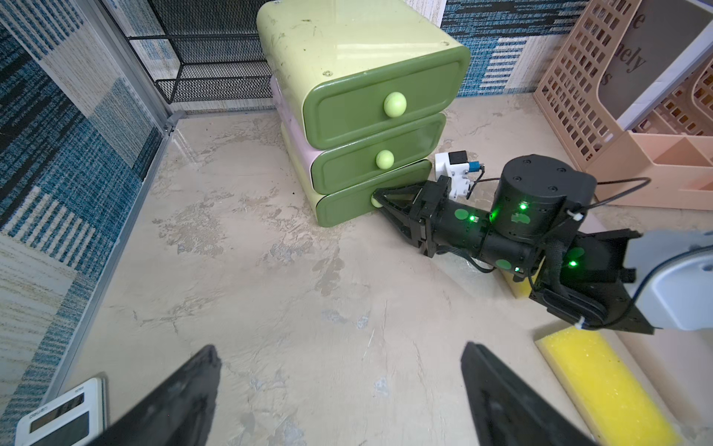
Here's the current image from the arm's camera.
To bring the sponge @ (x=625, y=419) and the gripper together by moving only the gripper, which way should it go in the camera view: left or right? Answer: Right.
Which side of the image centre is crowded by the sponge, right or left? Answer: Right.
